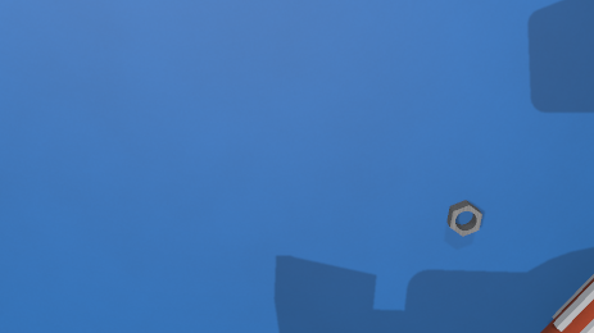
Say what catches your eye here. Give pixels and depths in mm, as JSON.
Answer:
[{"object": "nut", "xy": [471, 224], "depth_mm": 220}]

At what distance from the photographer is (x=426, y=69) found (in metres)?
0.21

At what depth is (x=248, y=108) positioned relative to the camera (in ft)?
0.69

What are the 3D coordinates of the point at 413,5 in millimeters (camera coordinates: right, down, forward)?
(35, -48, 201)

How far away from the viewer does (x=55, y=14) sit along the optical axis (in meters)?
0.20

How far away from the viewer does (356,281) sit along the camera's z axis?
0.23m

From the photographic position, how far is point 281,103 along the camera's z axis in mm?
210

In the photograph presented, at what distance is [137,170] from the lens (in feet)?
0.71

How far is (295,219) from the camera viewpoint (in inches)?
8.77

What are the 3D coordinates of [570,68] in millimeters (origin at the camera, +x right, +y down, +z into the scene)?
(84, -30, 207)

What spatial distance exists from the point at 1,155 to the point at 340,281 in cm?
11.9

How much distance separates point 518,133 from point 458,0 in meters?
0.05

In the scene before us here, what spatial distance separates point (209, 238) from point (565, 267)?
12.1 cm

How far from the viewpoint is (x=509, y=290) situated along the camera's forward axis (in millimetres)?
231
